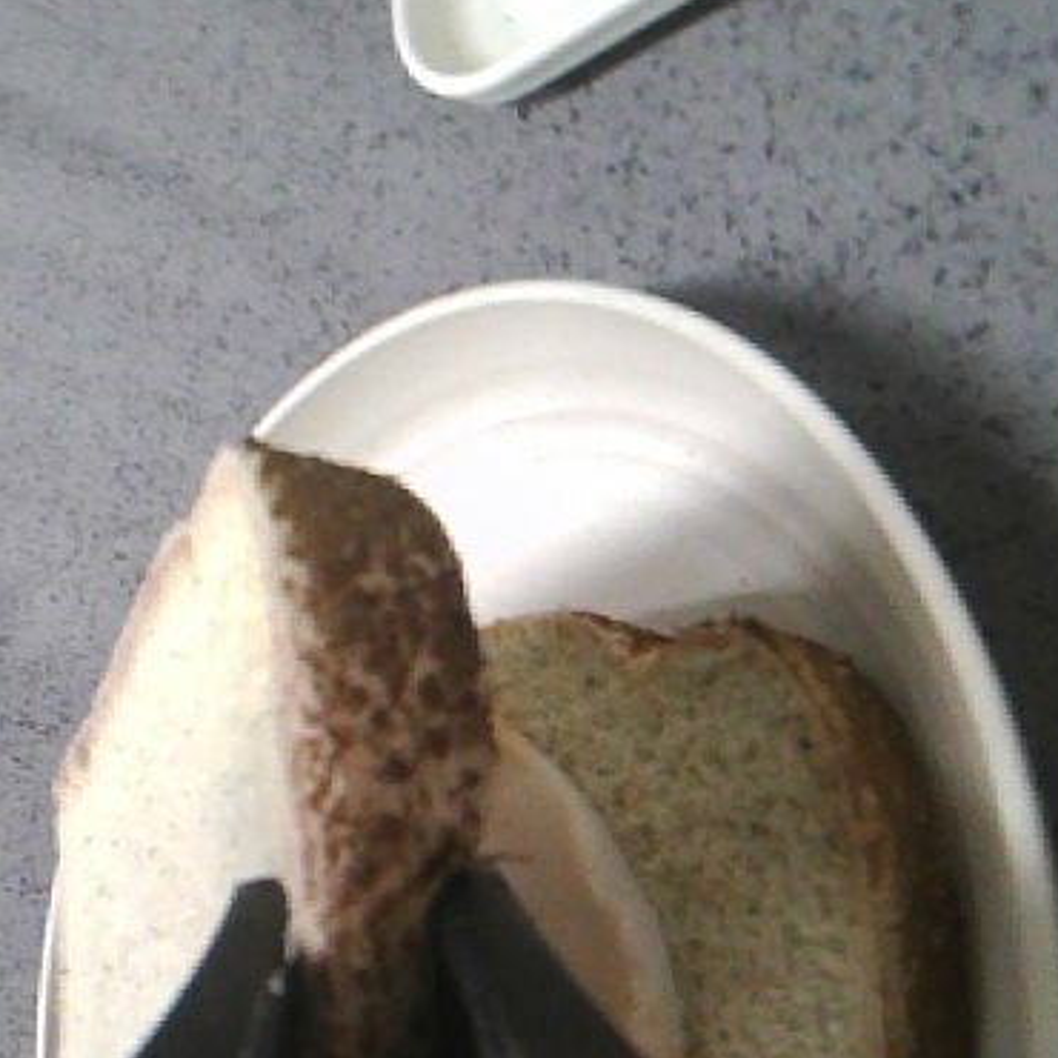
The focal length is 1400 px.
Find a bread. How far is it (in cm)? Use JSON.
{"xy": [747, 767], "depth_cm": 15.1}
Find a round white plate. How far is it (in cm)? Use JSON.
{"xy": [613, 456], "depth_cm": 19.1}
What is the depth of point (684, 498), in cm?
17.9
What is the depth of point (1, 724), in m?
0.34
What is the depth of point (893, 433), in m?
0.17
